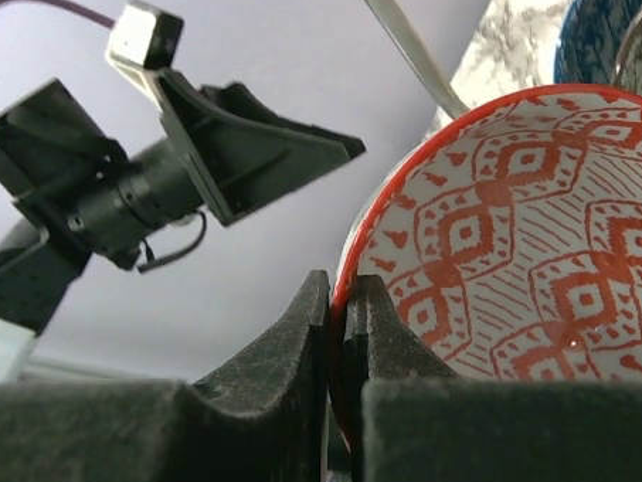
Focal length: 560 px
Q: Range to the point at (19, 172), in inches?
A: 14.5 in
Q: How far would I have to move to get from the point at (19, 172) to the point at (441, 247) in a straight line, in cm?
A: 30.9 cm
